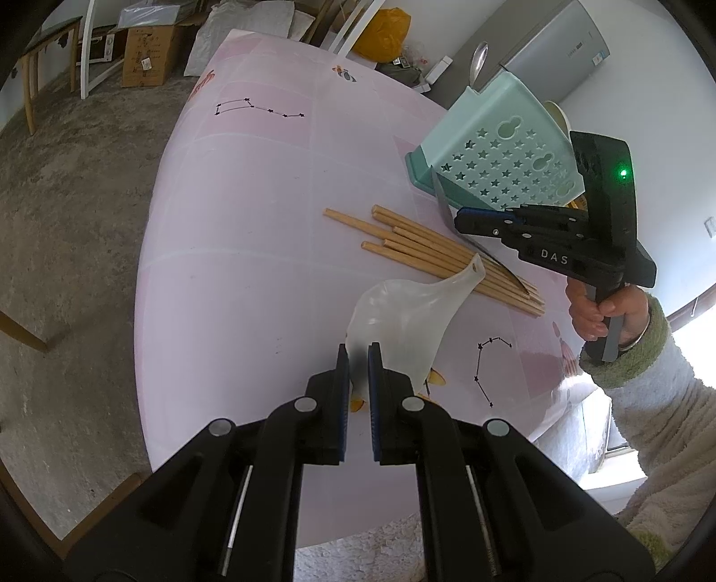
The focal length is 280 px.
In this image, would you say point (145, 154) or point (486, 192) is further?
point (145, 154)

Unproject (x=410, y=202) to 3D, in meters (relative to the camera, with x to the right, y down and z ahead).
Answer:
(0.044, -0.072, 0.229)

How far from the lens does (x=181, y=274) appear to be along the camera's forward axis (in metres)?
0.11

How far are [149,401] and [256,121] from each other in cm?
20.3

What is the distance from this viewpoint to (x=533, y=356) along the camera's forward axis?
0.23 metres

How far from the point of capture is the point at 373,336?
5.54 inches

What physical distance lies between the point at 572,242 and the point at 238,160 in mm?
236

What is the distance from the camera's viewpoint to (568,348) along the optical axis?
298 millimetres

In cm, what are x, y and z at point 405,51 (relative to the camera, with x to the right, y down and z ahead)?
(32.1, -166.0, 140.7)

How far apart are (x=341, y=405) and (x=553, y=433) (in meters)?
0.28

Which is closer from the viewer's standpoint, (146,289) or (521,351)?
(146,289)

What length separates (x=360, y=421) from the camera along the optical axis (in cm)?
12.2

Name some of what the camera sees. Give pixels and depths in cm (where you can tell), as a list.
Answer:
- white plastic rice scoop [402,314]: 15.2 cm
- cardboard box [148,49]
- mint green star-punched utensil holder [501,151]: 20.7 cm
- grey fridge [551,49]
- pink table [249,250]: 13.3 cm

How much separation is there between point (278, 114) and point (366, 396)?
225mm

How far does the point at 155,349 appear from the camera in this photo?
9.7 cm

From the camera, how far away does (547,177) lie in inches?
8.83

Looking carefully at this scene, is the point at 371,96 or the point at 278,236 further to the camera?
the point at 371,96

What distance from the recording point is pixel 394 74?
1.42 m
